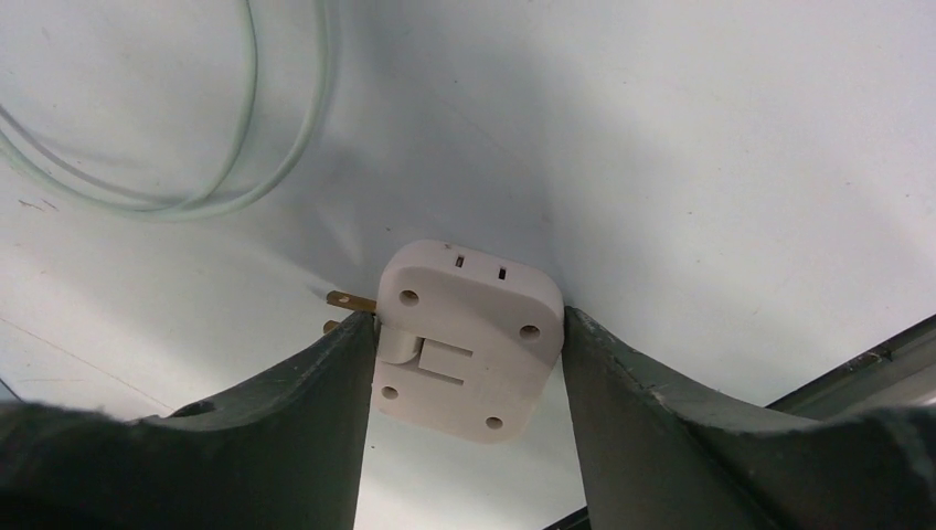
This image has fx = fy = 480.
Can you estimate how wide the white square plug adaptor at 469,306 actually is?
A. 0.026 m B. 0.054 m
B
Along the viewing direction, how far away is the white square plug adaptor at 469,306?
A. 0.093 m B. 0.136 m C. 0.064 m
B
